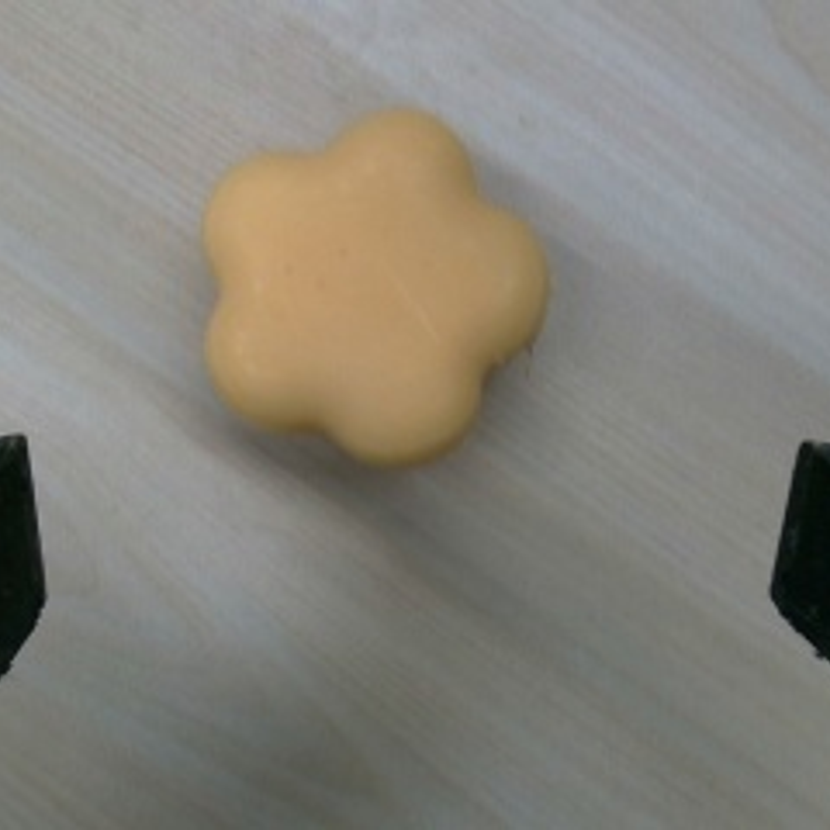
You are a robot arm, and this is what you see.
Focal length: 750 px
**Question:** Depth estimate for the flat-lying flower-shaped soap, please. Use centimetres. Tell me briefly.
**Answer:** It's roughly 12.7 centimeters from the lens.

**Question:** Exceeds 7.2 centimeters in width: the flat-lying flower-shaped soap?
**Answer:** no

